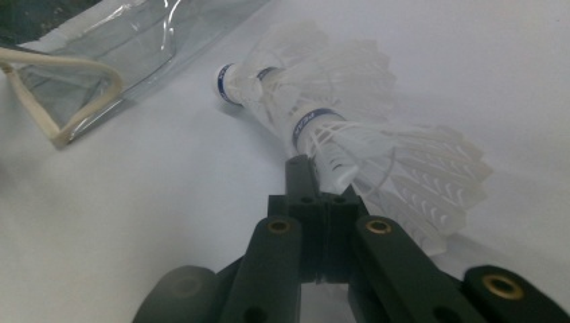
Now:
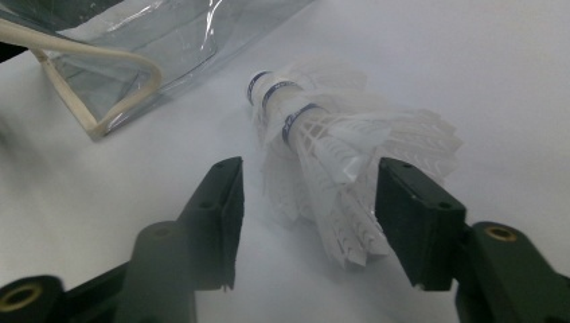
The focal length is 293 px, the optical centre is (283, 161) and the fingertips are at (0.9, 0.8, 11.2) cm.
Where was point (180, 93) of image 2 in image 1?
[144, 96]
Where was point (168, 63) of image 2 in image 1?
[130, 69]
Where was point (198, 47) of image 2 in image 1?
[158, 51]
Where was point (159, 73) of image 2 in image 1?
[121, 78]
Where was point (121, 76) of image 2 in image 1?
[84, 82]
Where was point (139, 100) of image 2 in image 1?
[101, 105]
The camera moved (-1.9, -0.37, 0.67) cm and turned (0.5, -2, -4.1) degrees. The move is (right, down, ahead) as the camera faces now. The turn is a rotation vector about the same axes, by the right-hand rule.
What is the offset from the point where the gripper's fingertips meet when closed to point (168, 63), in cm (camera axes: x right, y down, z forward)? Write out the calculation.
Same point in image 1: (130, 69)
Lens distortion: small
Without the rotation = (130, 69) rotated by (-0.5, 2, 4.1) degrees = (150, 63)
Shift in x = 150 - 168 = -18 px
Pixels from centre = 150 - 283 = -133 px
Depth = (focal length * move right - pixels from centre * move ahead) / shift = (293 * (-1.9) - (-133) * 0.67) / (-18) = (-556.7 - (-89.11)) / (-18) = -467.59 / (-18) = 26.0 cm
Right of the camera = (x - centre x) * depth / focal length = (168 - 283) * 26.0 / 293 = -10.2 cm
Down from the camera = (y - centre y) * depth / focal length = (63 - 161) * 26.0 / 293 = -8.7 cm
From the fingertips = (right, down, depth) - fingertips = (-10.2, -8.7, 26.0) - (0.9, 0.8, 11.2) = (-11.1, -9.5, 14.8) cm
Between the fingers? no
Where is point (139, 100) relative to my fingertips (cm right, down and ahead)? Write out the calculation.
Same point in image 1: (101, 105)
Lens distortion: small
Without the rotation = (101, 105) rotated by (-0.5, 2, 4.1) degrees = (119, 97)
Shift in x = 119 - 139 = -20 px
Pixels from centre = 119 - 283 = -164 px
Depth = (focal length * move right - pixels from centre * move ahead) / shift = (293 * (-1.9) - (-164) * 0.67) / (-20) = (-556.7 - (-109.88)) / (-20) = -446.82 / (-20) = 22.3 cm
Right of the camera: about -11.2 cm
Down from the camera: about -4.8 cm
From the fingertips = (right, down, depth) - fingertips = (-11.2, -4.8, 22.3) - (0.9, 0.8, 11.2) = (-12.1, -5.6, 11.1) cm
Between the fingers? no
